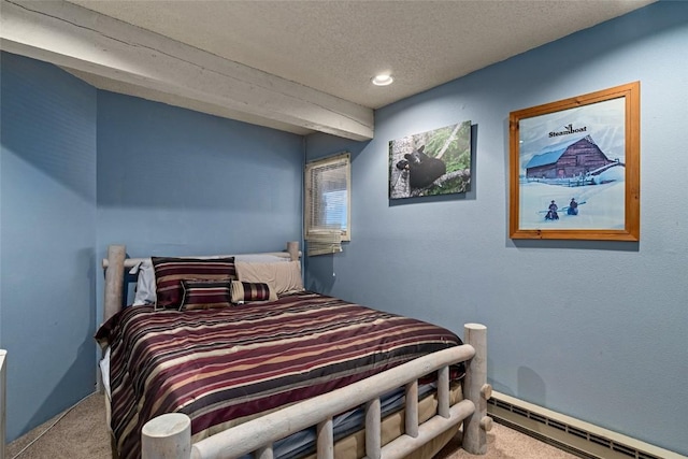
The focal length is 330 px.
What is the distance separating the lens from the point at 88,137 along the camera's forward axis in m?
2.51

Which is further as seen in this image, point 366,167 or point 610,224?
point 366,167

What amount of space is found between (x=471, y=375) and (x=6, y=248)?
9.03ft

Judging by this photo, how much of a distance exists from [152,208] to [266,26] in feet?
6.06

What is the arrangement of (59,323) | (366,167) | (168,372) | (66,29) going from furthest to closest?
1. (366,167)
2. (59,323)
3. (66,29)
4. (168,372)

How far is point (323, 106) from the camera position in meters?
2.82

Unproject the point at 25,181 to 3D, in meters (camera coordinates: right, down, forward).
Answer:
(-1.97, -0.30, 2.03)

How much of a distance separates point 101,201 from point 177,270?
34.3 inches

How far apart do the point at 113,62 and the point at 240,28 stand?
2.42 feet

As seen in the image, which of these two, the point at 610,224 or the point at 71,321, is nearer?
the point at 610,224

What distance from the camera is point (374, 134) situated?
318 cm

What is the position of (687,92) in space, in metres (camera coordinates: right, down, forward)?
(1.67, -0.66, 1.60)

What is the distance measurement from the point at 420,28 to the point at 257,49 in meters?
1.05

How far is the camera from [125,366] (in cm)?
178

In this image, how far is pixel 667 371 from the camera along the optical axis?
1.64m

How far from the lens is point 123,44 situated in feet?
6.19

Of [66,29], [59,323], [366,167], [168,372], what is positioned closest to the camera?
[168,372]

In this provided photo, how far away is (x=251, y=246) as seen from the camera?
3475 millimetres

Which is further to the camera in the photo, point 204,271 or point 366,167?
point 366,167

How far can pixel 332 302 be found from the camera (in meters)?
2.59

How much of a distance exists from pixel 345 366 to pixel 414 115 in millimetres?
2206

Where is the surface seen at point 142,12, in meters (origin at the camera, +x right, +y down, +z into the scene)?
(-1.10, -1.19, 1.79)

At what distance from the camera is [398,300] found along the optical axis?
295 cm
